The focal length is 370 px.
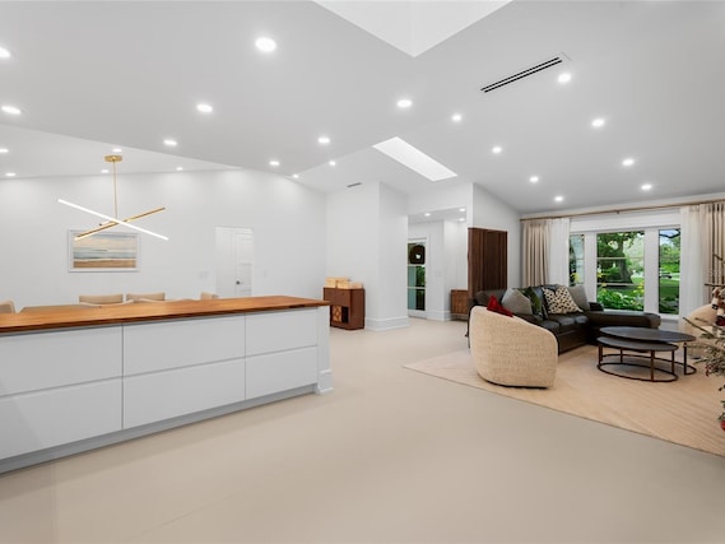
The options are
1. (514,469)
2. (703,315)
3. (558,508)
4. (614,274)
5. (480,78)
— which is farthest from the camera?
(614,274)

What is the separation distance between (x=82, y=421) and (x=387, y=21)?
10.6ft

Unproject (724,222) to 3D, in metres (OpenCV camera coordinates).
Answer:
(5.55, -0.77, 5.97)

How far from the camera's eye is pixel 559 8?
2238 mm

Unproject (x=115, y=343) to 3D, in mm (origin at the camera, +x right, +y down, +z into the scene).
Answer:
(-1690, 487, 2447)

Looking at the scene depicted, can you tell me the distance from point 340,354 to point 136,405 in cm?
301

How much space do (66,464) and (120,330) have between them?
0.86m

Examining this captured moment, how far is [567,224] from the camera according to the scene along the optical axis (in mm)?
7641

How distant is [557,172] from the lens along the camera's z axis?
6191 millimetres

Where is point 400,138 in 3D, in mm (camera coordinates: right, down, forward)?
(616, -2199, 6115)

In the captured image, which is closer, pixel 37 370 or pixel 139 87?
pixel 37 370

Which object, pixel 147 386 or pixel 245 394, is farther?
pixel 245 394

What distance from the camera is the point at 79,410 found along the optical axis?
91.0 inches

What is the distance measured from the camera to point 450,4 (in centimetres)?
232

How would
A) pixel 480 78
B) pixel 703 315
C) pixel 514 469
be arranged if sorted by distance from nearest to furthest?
pixel 514 469, pixel 480 78, pixel 703 315

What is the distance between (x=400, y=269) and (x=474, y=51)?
17.6 ft

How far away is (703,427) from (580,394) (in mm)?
905

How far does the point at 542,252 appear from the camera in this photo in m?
7.86

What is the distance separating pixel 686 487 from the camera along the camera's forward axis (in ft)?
7.14

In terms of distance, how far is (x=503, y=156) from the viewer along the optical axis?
19.3 ft

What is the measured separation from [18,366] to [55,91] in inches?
78.4

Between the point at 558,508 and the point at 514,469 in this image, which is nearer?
the point at 558,508

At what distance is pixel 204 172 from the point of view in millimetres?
6824
